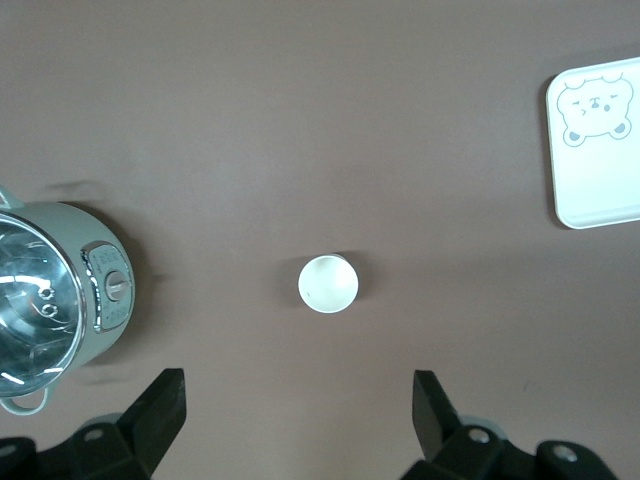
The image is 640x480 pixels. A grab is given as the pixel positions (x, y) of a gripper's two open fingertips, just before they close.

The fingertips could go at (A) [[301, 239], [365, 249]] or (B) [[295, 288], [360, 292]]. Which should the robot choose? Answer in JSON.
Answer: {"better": "B", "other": "slips"}

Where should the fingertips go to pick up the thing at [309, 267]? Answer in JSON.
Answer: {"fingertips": [[296, 274], [361, 282]]}

